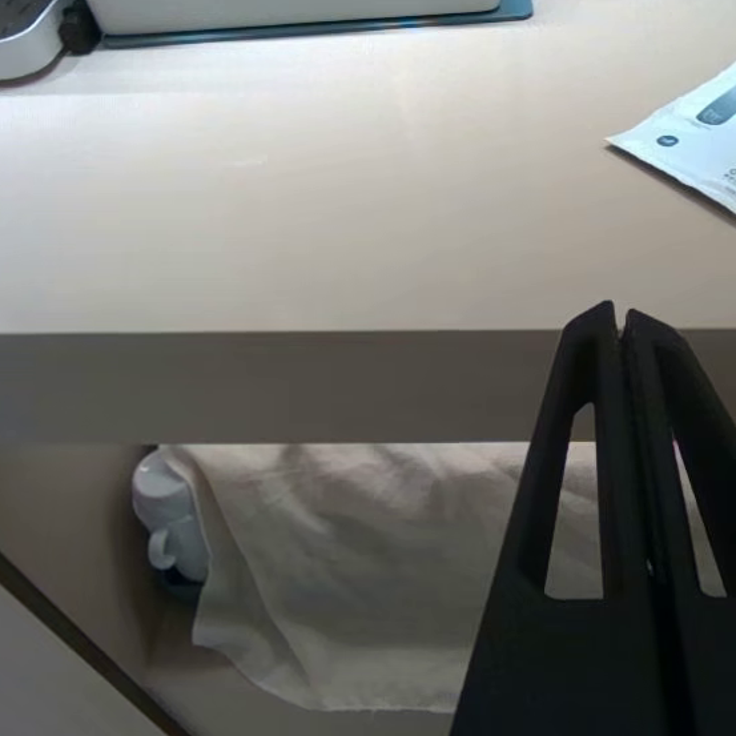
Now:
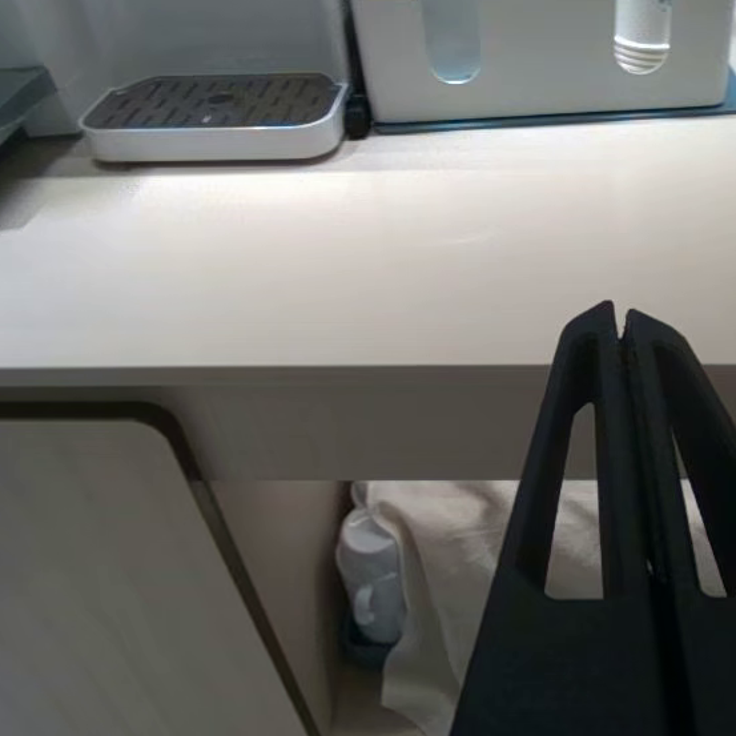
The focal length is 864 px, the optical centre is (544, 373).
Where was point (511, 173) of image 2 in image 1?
[237, 96]
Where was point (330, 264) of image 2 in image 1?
[0, 208]
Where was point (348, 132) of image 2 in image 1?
[67, 46]
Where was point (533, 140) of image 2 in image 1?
[274, 54]
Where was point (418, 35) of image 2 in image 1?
out of view
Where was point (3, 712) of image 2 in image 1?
out of view
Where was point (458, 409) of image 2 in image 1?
[117, 377]
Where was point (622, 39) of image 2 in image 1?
out of view
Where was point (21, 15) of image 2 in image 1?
out of view
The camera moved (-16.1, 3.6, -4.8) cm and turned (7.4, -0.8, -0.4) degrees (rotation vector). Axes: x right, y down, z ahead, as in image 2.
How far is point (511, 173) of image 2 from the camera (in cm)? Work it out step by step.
Same point in image 1: (237, 96)
Lens distortion: small
Corrected for the turn = (237, 96) rotated by (-7.4, 0.8, 0.4) degrees = (262, 214)
Shift in x = 262 - 511 = -249 px
Pixels from centre = 262 - 544 = -282 px
Depth = (focal length * move right - pixels from centre * move ahead) / shift = (864 * (-16.1) - (-282) * (-4.8)) / (-249) = (-13910.4 - 1353.6) / (-249) = -15264 / (-249) = 61.3 cm
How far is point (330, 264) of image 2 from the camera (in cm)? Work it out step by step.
Same point in image 1: (0, 208)
Lens distortion: small
Corrected for the turn = (0, 208) rotated by (-7.4, 0.8, 0.4) degrees = (26, 319)
Shift in x = 26 - 330 = -304 px
Pixels from centre = 26 - 544 = -518 px
Depth = (focal length * move right - pixels from centre * move ahead) / shift = (864 * (-16.1) - (-518) * (-4.8)) / (-304) = (-13910.4 - 2486.4) / (-304) = -16396.8 / (-304) = 53.9 cm
